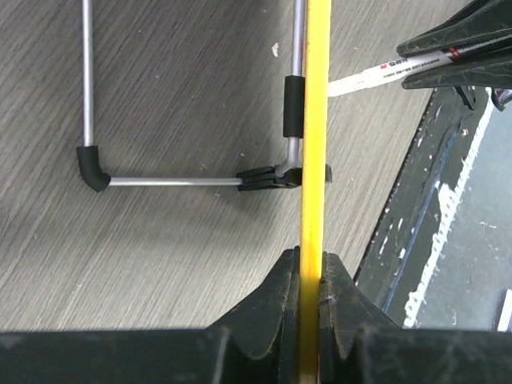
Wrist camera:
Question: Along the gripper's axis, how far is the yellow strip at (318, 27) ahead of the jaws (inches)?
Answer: 0.9in

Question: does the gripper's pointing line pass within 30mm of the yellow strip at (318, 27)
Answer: no

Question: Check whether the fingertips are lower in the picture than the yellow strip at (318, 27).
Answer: yes

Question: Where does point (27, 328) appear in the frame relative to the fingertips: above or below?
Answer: below

